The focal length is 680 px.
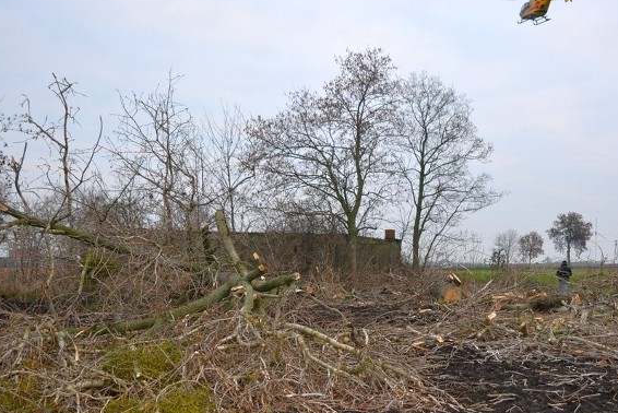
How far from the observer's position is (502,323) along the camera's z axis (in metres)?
8.92

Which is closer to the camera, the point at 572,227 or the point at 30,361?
the point at 30,361

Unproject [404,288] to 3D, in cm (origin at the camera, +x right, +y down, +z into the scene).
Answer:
(209, 180, 1463)

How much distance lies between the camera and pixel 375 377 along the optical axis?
5424 mm

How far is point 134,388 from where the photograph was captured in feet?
16.8

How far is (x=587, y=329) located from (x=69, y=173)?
20.9 ft

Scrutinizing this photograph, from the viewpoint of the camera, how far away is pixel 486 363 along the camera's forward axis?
7069 mm

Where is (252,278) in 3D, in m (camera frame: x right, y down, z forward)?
(-0.59, 0.76, 7.17)

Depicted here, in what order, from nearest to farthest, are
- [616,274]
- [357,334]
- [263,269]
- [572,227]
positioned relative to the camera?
1. [357,334]
2. [263,269]
3. [616,274]
4. [572,227]

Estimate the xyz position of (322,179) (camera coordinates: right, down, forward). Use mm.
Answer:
(506, -955, 24519)

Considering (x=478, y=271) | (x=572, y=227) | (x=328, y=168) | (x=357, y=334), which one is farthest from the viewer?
(x=572, y=227)

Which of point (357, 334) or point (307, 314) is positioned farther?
point (307, 314)

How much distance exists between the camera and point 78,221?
7.61 metres

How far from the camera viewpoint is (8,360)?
5209mm

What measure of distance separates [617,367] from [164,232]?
204 inches

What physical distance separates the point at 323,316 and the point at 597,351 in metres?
3.82

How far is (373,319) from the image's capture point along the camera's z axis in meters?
9.52

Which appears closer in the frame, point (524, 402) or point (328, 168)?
point (524, 402)

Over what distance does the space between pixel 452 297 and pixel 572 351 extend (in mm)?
3811

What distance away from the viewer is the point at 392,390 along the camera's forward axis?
5.32 m

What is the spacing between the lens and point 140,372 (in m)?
5.14

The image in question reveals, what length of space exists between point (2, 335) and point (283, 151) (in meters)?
19.6

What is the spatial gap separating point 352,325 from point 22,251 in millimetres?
3980
